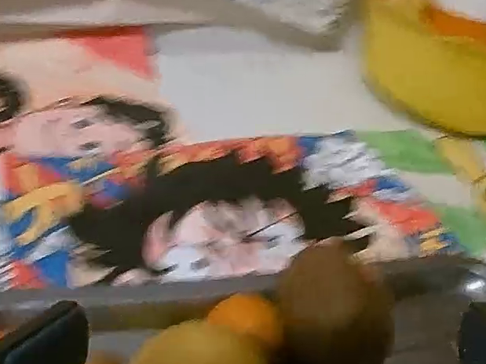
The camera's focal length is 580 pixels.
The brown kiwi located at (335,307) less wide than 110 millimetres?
yes
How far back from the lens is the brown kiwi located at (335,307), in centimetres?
~23.9 centimetres
